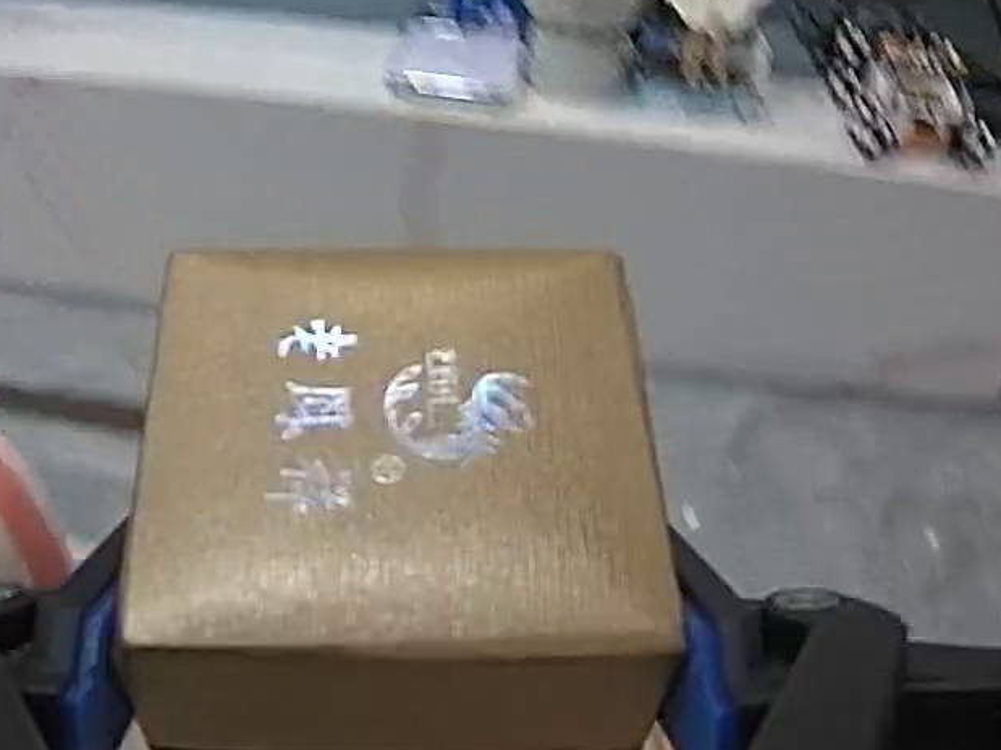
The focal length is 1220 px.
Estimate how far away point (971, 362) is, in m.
1.40
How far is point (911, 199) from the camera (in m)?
1.31
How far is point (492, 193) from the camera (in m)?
1.37
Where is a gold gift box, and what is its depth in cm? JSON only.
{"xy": [392, 506], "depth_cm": 11.0}
